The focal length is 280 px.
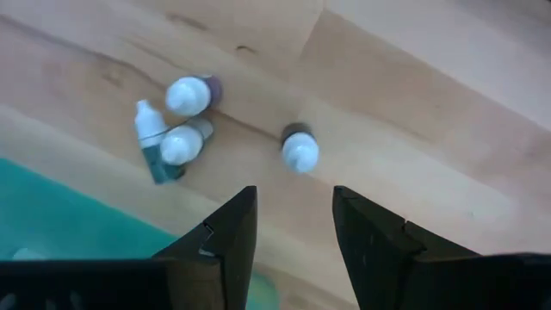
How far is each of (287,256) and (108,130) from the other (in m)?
0.142

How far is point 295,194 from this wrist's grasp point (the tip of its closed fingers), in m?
0.071

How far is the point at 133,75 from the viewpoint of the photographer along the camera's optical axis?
161 mm

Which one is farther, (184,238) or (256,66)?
(256,66)

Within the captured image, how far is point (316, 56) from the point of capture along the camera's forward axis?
6.07 inches

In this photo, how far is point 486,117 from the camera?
160 millimetres

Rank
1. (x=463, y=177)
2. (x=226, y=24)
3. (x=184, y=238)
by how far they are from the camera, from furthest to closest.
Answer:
(x=463, y=177), (x=226, y=24), (x=184, y=238)

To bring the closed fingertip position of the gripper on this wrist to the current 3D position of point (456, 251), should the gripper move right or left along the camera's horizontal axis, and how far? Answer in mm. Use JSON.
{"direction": "right", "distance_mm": 30}

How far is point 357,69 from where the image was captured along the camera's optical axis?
6.11 inches

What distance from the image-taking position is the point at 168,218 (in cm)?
18.8

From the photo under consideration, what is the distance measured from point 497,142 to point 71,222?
0.903 ft

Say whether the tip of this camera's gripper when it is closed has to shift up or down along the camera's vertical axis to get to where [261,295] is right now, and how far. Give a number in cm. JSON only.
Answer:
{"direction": "down", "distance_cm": 8.1}

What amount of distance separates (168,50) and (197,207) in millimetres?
98

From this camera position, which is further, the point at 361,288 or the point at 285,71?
the point at 285,71

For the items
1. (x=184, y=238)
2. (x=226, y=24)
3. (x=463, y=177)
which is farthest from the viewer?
(x=463, y=177)

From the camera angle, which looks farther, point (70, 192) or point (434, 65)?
point (70, 192)

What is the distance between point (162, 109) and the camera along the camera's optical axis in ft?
0.544

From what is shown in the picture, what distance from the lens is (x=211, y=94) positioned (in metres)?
0.145

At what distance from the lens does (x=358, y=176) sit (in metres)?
0.174

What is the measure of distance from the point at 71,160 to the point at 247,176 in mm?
114

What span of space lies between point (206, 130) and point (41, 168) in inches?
4.66

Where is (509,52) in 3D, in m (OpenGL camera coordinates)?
(0.128, 0.054, -0.150)

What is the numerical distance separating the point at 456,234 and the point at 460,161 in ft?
0.170

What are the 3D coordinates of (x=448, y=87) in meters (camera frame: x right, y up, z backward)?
(0.099, 0.037, -0.156)

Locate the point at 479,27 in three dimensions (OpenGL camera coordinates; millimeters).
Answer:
(109, 67, -146)

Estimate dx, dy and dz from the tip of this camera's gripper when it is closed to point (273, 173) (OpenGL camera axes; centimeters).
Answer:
(-1.1, 0.6, -6.7)

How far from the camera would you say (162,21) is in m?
0.152
